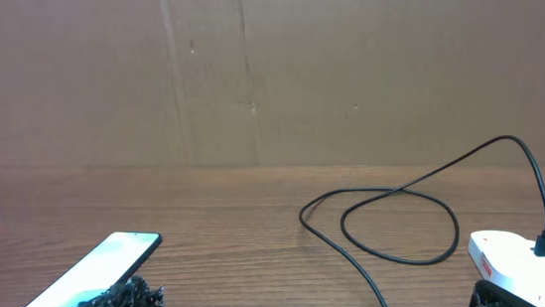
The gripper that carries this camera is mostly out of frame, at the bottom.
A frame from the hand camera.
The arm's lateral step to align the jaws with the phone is 25 centimetres left.
